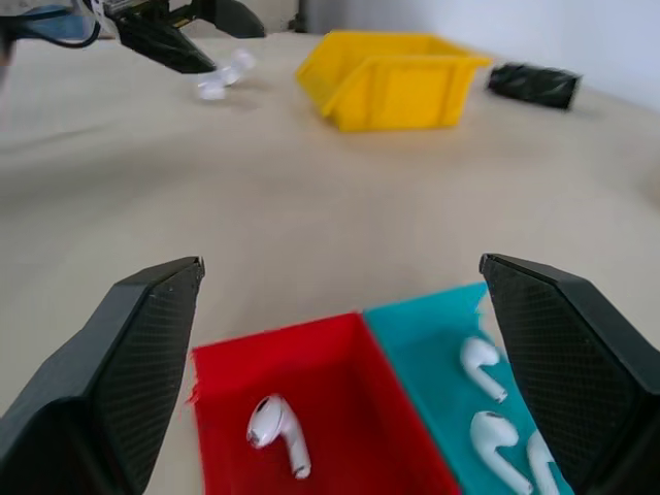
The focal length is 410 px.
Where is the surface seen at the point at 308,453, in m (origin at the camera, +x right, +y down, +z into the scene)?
(-0.006, 0.086, 0.168)

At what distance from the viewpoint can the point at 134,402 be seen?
2.55 inches

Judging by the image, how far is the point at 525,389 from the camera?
83mm

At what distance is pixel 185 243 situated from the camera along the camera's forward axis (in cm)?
27.5

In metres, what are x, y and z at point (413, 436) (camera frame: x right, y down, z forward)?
(0.035, 0.074, 0.157)

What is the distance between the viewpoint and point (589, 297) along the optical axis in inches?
2.80

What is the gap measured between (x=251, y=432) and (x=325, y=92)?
0.368m

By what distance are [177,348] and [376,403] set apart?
0.124 m

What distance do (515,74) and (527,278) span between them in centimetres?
62.0

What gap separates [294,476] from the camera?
6.33 inches

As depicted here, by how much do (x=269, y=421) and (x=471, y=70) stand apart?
41.8cm

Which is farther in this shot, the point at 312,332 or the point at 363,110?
the point at 363,110

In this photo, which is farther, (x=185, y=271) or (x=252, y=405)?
(x=252, y=405)

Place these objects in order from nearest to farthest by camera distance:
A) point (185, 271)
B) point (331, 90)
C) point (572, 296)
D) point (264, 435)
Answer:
1. point (572, 296)
2. point (185, 271)
3. point (264, 435)
4. point (331, 90)

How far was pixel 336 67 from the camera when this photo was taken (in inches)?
19.67

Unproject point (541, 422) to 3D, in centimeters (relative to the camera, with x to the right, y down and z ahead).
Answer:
(4.2, 3.4, 7.7)

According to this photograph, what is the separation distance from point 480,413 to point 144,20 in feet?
1.164

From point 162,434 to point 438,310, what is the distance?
0.536ft

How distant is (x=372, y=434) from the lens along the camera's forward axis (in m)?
0.176

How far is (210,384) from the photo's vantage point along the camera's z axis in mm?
179

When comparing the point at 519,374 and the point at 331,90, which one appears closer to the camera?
the point at 519,374

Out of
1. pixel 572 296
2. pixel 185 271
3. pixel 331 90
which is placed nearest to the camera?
pixel 572 296

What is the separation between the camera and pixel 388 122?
17.60 inches
